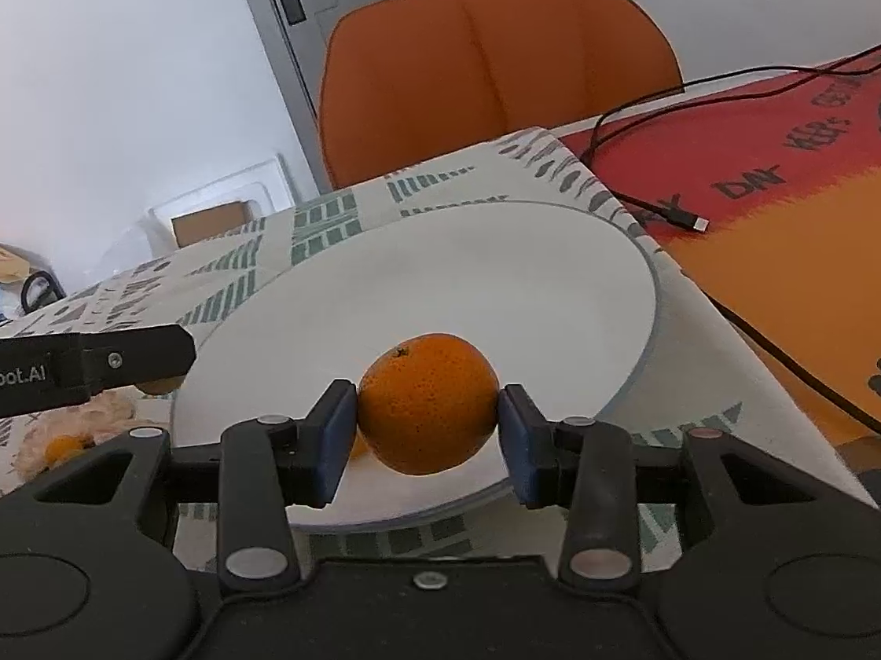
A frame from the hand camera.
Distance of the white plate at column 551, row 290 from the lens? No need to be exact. around 26 centimetres
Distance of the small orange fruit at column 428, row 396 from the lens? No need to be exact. around 12 centimetres
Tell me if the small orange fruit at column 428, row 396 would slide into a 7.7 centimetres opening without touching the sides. yes
